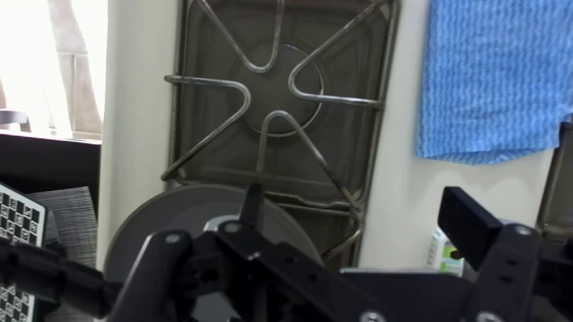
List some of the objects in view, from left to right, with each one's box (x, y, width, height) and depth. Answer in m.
black white checkered board: [0, 184, 47, 138]; 0.519 m
dark gray round pan: [104, 184, 217, 138]; 0.312 m
metal stove burner grate: [161, 0, 232, 259]; 0.317 m
blue cloth: [416, 0, 157, 164]; 0.313 m

